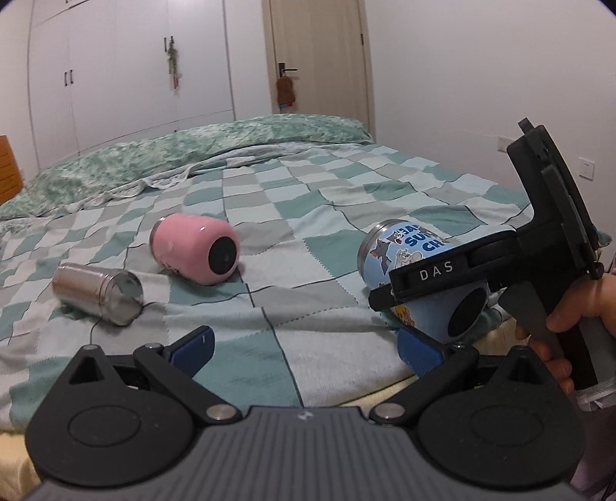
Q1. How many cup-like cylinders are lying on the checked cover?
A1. Three cylinders

Q2. How far away from the viewer does the checked bedspread @ (x=308, y=193) sit? In centimeters, please. Digits only.
A2. 59.8

Q3. How much distance lies between the spot at (x=135, y=91) and the steel cup @ (x=98, y=287), point to point? In centimeters, please. Digits only.
A3. 210.3

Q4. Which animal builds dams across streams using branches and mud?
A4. The beaver

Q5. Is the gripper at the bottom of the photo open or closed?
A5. It is open

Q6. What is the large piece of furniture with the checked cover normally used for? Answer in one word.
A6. Sleeping

Q7. Which one is deeper in the image, the green floral quilt @ (x=173, y=154) or the pink cup @ (x=195, y=249)?
A7. green floral quilt

